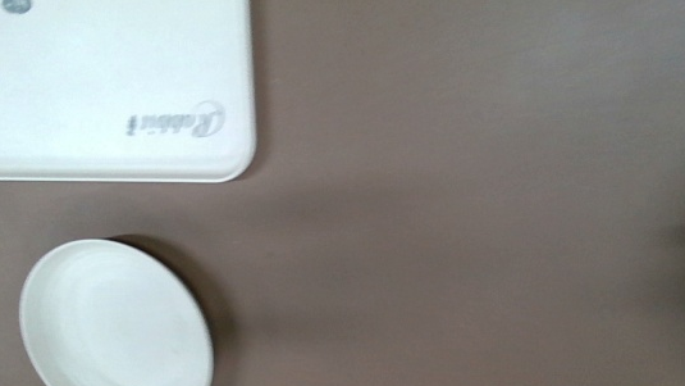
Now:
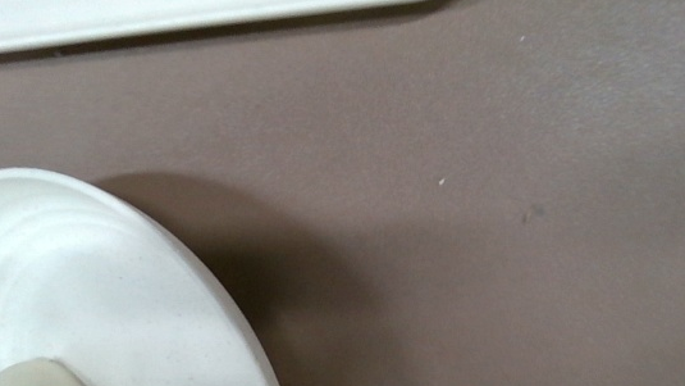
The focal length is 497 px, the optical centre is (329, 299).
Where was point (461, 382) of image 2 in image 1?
[249, 317]
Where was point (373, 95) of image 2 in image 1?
[209, 207]
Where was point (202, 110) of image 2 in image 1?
[144, 206]
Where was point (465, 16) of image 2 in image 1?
[238, 182]
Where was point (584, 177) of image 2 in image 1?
[284, 242]
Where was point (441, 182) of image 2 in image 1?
[235, 241]
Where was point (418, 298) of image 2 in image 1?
[230, 283]
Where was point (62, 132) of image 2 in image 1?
[85, 209]
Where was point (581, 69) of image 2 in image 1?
[279, 205]
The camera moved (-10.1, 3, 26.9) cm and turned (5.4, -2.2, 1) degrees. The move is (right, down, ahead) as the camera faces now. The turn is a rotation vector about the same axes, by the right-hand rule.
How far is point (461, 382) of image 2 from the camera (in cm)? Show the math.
Same point in image 1: (249, 317)
Lens distortion: small
Without the rotation = (249, 317) rotated by (-5.4, 2.2, -1) degrees = (269, 365)
Shift in x = 269 - 461 = -192 px
Pixels from centre = 269 - 329 = -60 px
Depth = (focal length * move right - pixels from centre * move ahead) / shift = (497 * (-10.1) - (-60) * 26.9) / (-192) = (-5019.7 - (-1614)) / (-192) = -3405.7 / (-192) = 17.7 cm
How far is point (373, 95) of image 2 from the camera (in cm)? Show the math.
Same point in image 1: (209, 207)
Lens distortion: small
Without the rotation = (209, 207) rotated by (-5.4, 2.2, -1) degrees = (229, 257)
Shift in y = 257 - 95 = 162 px
Pixels from centre = 257 - 299 = -42 px
Depth = (focal length * move down - pixels from centre * move ahead) / shift = (497 * 3 - (-42) * 26.9) / 162 = (1491 - (-1129.8)) / 162 = 2620.8 / 162 = 16.2 cm
